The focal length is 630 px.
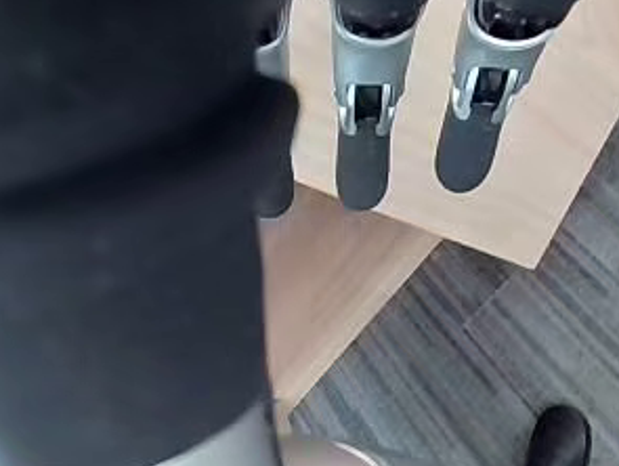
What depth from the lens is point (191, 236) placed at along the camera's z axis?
0.064 meters

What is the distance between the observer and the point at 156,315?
0.231 ft

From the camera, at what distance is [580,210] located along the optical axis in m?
0.808

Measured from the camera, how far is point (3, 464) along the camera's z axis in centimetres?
8.8

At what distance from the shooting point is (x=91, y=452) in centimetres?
8.8

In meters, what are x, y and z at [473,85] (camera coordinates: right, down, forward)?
(0.036, -0.032, 0.148)

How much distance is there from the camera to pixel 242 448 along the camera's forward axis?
10.3 cm

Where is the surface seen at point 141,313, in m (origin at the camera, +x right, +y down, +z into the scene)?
(-0.019, 0.009, 0.070)

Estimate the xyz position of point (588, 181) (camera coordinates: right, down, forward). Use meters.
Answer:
(0.340, -0.059, 0.808)

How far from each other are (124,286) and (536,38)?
0.103 metres

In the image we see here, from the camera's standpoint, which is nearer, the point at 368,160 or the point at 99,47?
the point at 99,47

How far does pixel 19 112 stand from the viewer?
0.051 metres

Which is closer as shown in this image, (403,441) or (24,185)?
(24,185)

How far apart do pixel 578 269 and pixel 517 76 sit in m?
0.710

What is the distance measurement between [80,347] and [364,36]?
0.313 ft

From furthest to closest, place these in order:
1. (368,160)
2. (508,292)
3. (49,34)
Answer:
(508,292) → (368,160) → (49,34)

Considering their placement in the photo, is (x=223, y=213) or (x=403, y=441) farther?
(x=403, y=441)

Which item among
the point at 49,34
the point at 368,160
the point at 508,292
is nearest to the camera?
the point at 49,34

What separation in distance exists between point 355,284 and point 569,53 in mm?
473

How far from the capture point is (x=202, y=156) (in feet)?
0.196

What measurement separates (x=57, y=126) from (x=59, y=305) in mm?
20

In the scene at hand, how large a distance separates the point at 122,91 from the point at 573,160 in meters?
0.595

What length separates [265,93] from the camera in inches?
2.44
